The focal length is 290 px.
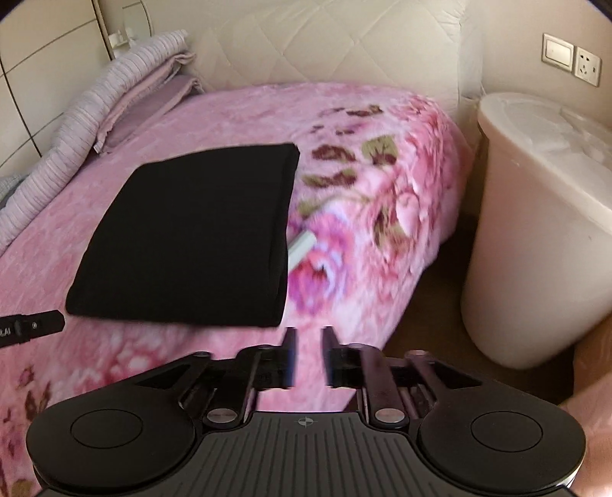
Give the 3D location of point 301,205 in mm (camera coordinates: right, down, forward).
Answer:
(-4, -44, 288)

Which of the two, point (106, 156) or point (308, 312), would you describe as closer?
point (308, 312)

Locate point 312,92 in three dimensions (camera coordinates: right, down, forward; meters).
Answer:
(0.014, -0.344, 0.563)

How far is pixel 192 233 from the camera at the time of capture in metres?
0.240

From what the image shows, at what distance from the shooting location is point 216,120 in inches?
23.66

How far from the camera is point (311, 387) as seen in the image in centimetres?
31.5

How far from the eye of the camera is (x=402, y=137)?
13.92 inches

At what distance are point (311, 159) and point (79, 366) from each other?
35.6 cm

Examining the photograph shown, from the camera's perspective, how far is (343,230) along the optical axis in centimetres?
29.0

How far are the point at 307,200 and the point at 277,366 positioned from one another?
0.216 m

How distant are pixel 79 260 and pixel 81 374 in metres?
0.221

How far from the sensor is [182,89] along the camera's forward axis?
2.750 ft

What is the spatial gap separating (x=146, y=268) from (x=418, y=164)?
0.360 metres

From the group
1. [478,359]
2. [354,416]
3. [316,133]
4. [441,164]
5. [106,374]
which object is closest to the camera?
[354,416]

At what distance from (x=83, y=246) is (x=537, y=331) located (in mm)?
843

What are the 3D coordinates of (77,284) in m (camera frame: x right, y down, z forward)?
(-0.251, 0.035, 0.241)

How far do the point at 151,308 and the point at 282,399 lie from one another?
0.559 feet

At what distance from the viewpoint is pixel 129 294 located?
21.7 cm

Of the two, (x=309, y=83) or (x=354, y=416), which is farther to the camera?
(x=309, y=83)

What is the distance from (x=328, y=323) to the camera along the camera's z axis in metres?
0.314

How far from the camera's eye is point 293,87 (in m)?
0.633

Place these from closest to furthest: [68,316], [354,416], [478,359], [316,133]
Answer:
[354,416] < [68,316] < [316,133] < [478,359]

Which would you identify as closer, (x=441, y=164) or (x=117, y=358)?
(x=117, y=358)
